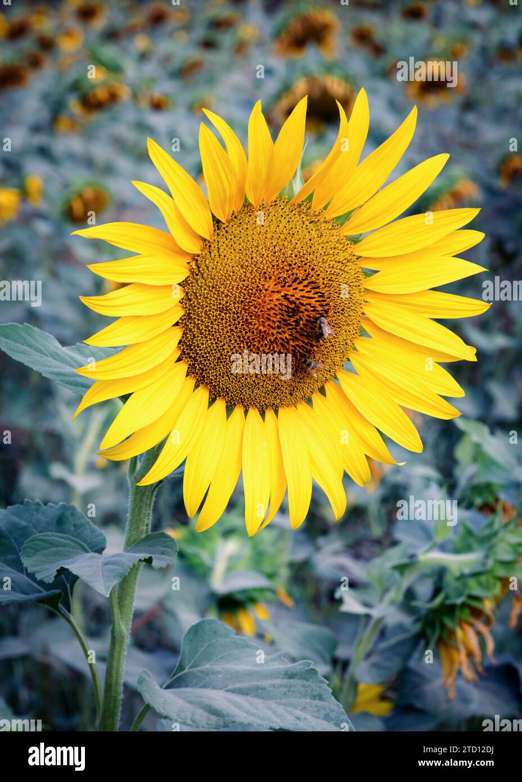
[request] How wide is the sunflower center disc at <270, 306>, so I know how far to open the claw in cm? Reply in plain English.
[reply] I'd put it at 10.0 cm.
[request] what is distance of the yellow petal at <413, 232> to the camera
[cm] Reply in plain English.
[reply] Around 59.6 cm.
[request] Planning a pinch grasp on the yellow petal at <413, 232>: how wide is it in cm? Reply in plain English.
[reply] I'd put it at 1.8 cm.
